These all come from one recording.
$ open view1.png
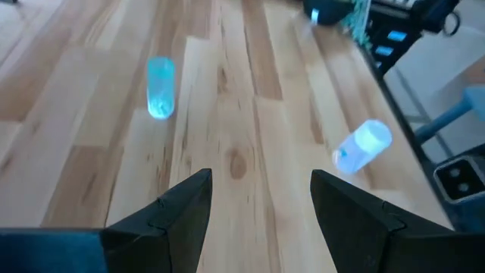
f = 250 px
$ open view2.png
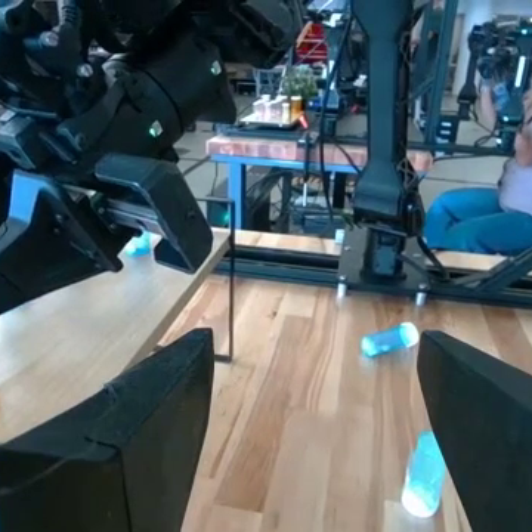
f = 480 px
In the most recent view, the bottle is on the right.
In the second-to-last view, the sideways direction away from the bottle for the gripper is left.
